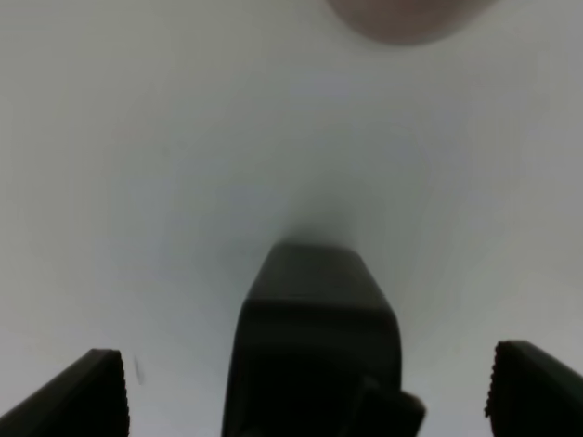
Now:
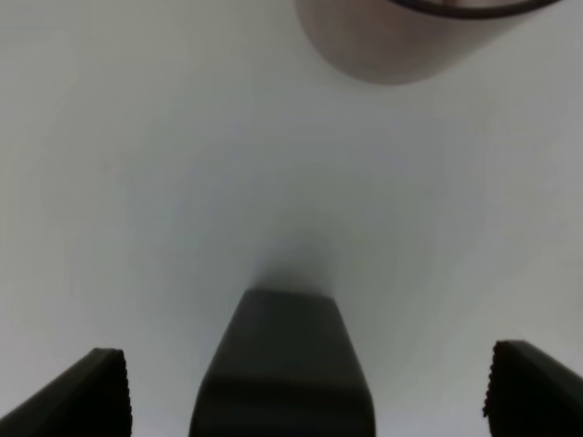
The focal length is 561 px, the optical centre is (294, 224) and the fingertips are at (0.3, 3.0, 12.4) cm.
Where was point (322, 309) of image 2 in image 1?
[346, 258]
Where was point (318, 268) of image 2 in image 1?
[342, 226]
